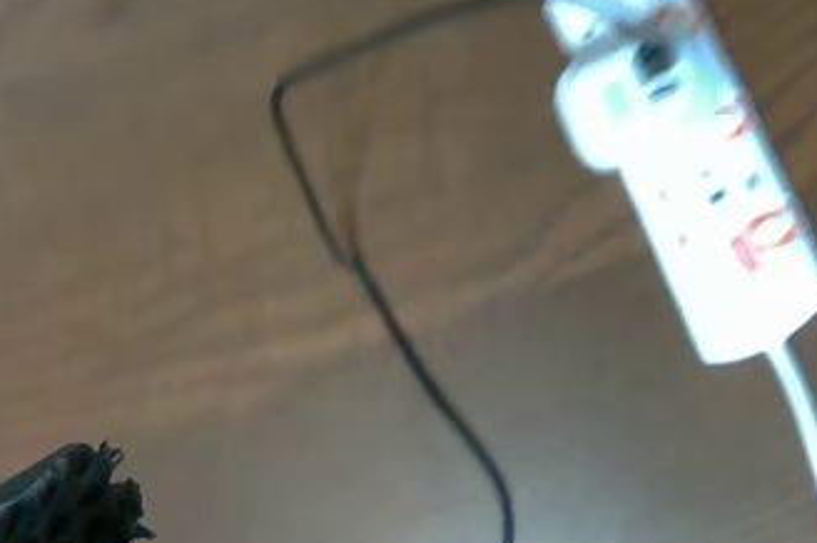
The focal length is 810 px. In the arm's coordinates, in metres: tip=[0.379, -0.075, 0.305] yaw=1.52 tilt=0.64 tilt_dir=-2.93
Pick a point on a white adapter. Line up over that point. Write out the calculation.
White adapter: at (658, 118)
Spot straight below the gripper: (613, 378)
Error right in the picture ≈ 0.024 m
Error up in the picture ≈ 0.113 m
Picture right, in the arm's axes = (cos(yaw), sin(yaw)) = (cos(1.52), sin(1.52)) = (0.051, 0.999)
Picture up, in the arm's axes = (-sin(yaw), cos(yaw)) = (-0.999, 0.051)
Move = error right × picture right + error up × picture up = 0.024 × (0.051, 0.999) + 0.113 × (-0.999, 0.051) = (-0.112, 0.030) m
Goal = tip + move = (0.379, -0.075) + (-0.112, 0.030) = (0.267, -0.045) m
Length of the move = √((-0.112)² + 0.030²) = 0.116 m
Lined up already (within 0.02 m)? 0.116 ≥ 0.02, so no
